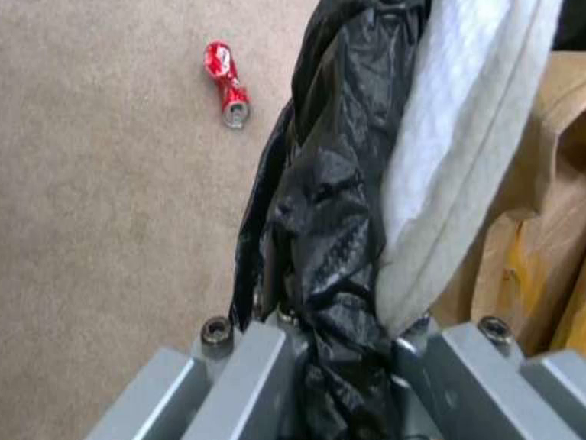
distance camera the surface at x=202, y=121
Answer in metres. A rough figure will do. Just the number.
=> 0.70
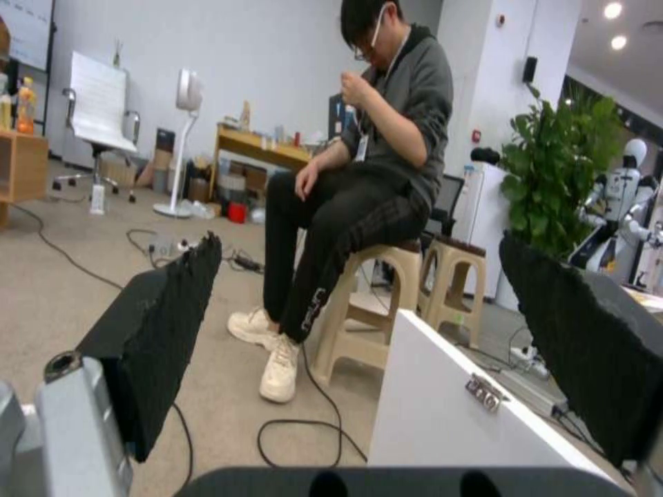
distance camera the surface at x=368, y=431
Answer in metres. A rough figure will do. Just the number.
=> 1.05
